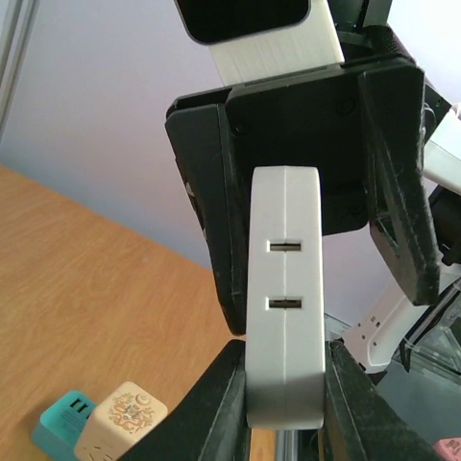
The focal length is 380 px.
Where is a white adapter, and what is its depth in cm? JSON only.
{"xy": [284, 330], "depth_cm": 8.0}
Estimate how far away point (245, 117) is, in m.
0.137
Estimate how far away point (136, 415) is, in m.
0.353
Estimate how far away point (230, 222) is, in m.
0.101
